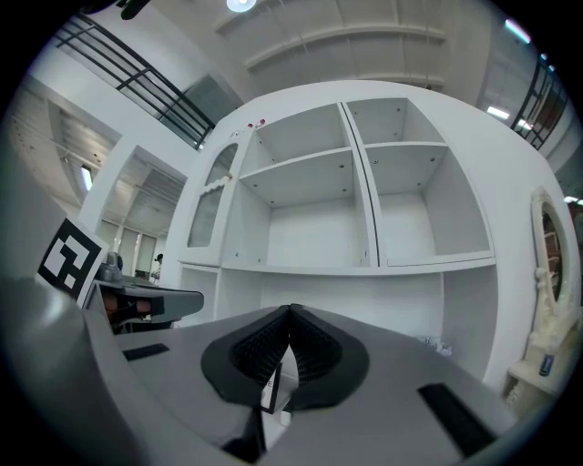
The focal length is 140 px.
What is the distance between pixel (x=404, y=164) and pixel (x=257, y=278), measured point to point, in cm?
Straight line: 66.4 centimetres.
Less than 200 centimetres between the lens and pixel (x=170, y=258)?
Yes.
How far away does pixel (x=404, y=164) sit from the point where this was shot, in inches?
Approximately 12.7 inches.
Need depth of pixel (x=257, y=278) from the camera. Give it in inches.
I'd estimate 21.2 inches.
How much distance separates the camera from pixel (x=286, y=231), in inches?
I'd say 24.1 inches.
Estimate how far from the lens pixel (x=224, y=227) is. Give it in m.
That's 0.406 metres.
